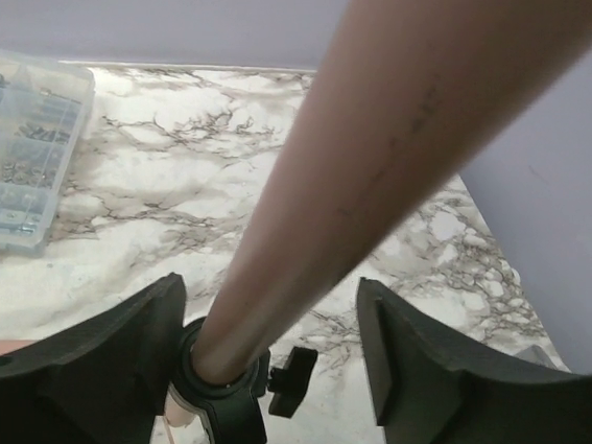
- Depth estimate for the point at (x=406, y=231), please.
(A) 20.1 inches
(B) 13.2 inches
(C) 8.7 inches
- (A) 20.1 inches
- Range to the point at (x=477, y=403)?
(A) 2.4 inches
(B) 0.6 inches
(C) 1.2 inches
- (A) 2.4 inches
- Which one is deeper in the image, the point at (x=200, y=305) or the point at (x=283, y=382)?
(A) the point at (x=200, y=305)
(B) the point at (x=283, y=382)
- (A) the point at (x=200, y=305)
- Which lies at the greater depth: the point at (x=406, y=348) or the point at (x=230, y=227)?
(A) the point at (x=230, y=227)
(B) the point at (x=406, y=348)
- (A) the point at (x=230, y=227)
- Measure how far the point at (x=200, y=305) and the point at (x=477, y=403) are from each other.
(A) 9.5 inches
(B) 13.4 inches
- (B) 13.4 inches
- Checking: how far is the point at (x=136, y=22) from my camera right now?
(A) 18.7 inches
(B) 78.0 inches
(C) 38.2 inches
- (A) 18.7 inches
